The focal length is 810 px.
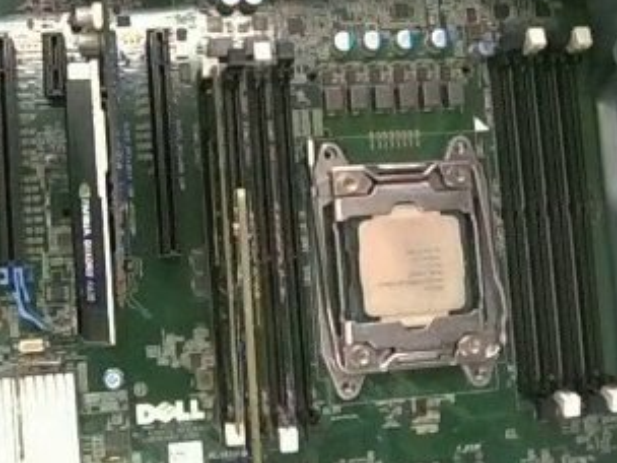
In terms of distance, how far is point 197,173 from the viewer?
0.319 metres

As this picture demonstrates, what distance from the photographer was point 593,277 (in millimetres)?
354

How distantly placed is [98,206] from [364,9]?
6.10 inches

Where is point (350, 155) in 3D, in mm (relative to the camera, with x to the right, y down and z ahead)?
(16, -31, 334)

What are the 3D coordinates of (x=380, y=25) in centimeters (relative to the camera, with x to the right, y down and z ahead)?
(3.0, -8.6, 33.9)

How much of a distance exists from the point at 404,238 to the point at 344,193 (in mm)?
30

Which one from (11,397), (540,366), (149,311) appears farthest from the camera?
(540,366)

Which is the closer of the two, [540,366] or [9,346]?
[9,346]

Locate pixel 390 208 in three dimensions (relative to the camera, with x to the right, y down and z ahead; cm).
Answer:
(3.2, -1.0, 33.1)

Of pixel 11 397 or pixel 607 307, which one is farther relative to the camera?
pixel 607 307

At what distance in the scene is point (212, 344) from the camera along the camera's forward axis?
0.319 m

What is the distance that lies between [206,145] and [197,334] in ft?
0.246

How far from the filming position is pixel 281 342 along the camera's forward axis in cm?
32.2

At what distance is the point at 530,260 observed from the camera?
13.79 inches

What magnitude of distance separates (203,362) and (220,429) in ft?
0.089

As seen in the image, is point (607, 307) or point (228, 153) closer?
point (228, 153)

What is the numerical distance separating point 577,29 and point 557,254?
0.306 ft

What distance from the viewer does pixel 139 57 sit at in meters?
0.314

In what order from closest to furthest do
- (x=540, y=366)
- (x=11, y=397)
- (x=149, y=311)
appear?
1. (x=11, y=397)
2. (x=149, y=311)
3. (x=540, y=366)

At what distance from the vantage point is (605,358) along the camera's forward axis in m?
0.356

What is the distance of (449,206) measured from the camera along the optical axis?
1.104 ft

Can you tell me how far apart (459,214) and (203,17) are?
13.2cm

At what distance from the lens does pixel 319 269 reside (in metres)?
0.328
